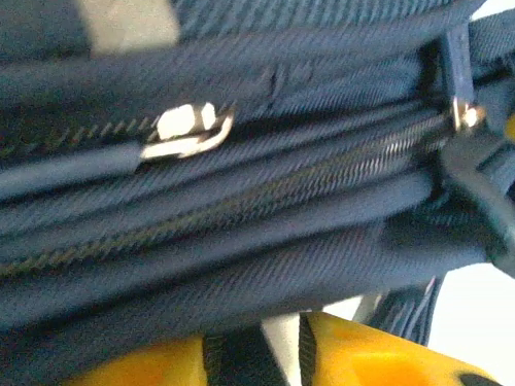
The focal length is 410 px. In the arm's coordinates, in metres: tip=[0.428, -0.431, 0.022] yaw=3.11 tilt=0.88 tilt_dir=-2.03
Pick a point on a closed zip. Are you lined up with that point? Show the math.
Closed zip: pixel (286, 185)
Going straight down, the gripper lands at: (259, 330)
Gap right in the picture ≈ -0.007 m (measured parallel to the ground, though from here the point appears right of the landing spot)
Gap up in the picture ≈ 0.028 m
Picture right, in the arm's axes = (cos(yaw), sin(yaw)) = (cos(3.11), sin(3.11)) = (-1.000, 0.032)
Picture up, in the arm's axes = (-sin(yaw), cos(yaw)) = (-0.032, -1.000)
Move = gap right · picture right + gap up · picture up = -0.007 · (-1.000, 0.032) + 0.028 · (-0.032, -1.000) = (0.006, -0.028) m
New position = tip + move = (0.428, -0.431) + (0.006, -0.028) = (0.434, -0.459) m
Distance to move = √(0.006² + (-0.028)²) = 0.029 m
Lined up (within 0.02 m)? 0.029 ≥ 0.02, so no
